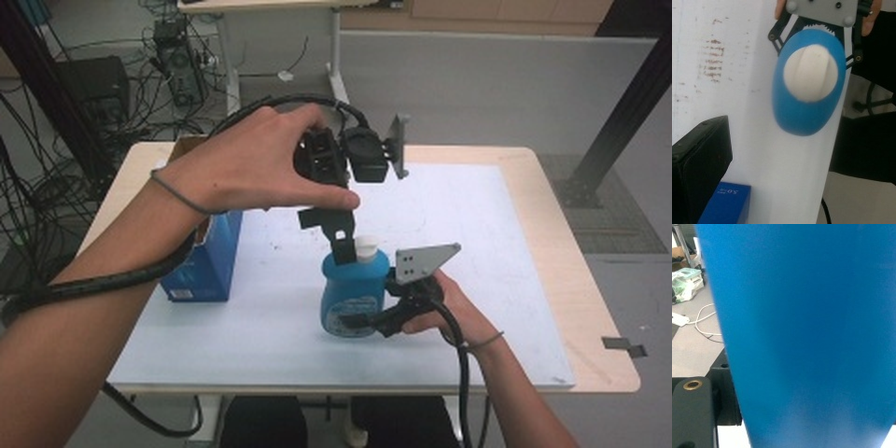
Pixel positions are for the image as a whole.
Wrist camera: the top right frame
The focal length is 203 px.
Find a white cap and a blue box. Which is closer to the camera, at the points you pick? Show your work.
White cap: pixel (814, 72), depth ≈ 16.2 cm
Blue box: pixel (721, 205), depth ≈ 34.2 cm
Depths: 16.2 < 34.2
Answer: white cap
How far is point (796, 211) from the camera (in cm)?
43.2
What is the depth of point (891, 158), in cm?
49.3
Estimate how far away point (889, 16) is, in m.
0.480
